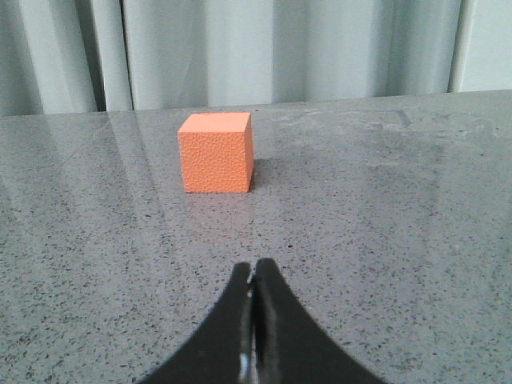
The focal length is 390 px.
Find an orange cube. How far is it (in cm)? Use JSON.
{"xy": [217, 152], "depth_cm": 34.8}
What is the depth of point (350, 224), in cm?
30.7
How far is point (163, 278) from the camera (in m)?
0.26
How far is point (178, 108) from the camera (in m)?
0.67
